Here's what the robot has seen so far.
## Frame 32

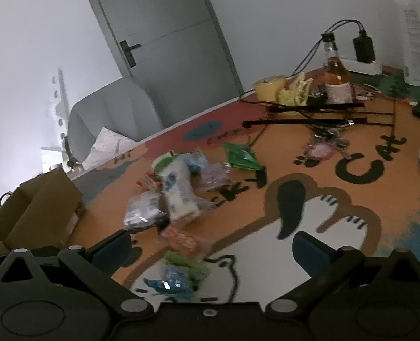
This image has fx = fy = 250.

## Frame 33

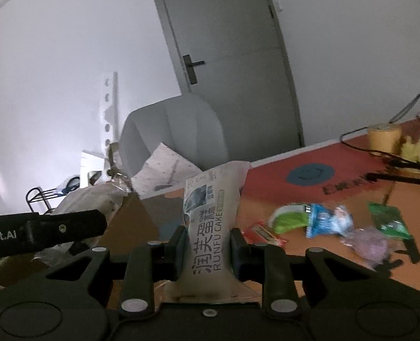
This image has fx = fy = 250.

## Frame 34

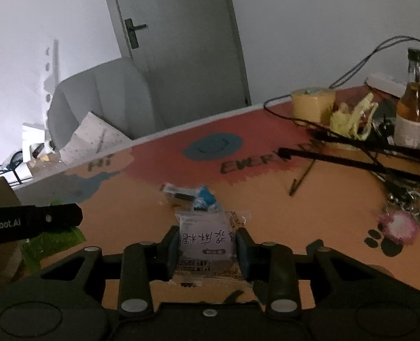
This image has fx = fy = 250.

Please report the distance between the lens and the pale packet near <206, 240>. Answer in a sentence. The pale packet near <206, 240> lies at roughly 0.4 feet from the camera.
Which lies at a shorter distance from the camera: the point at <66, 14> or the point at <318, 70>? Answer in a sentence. Of the point at <66, 14> and the point at <318, 70>, nearest the camera position is the point at <318, 70>.
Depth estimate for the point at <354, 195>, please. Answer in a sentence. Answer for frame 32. Seen from the camera, the point at <354, 195> lies at a depth of 0.8 feet.
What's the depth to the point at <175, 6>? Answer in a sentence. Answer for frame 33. Looking through the camera, the point at <175, 6> is about 5.4 feet away.
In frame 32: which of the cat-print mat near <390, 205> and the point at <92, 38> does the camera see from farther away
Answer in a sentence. Seen from the camera, of the cat-print mat near <390, 205> and the point at <92, 38> the further one is the point at <92, 38>.
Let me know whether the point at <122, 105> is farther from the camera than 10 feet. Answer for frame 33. No.
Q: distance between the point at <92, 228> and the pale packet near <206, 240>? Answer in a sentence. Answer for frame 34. The straight-line distance between the point at <92, 228> and the pale packet near <206, 240> is 0.8 feet.
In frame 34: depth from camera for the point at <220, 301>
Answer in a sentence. The point at <220, 301> appears at a camera distance of 0.6 feet.
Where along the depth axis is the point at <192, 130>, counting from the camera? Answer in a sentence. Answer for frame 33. The photo places the point at <192, 130> at a depth of 3.7 feet.
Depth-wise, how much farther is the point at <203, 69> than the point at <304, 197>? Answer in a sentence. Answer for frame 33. From the camera, the point at <203, 69> is more distant than the point at <304, 197> by 4.7 feet.
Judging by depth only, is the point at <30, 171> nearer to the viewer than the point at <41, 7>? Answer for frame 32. No.
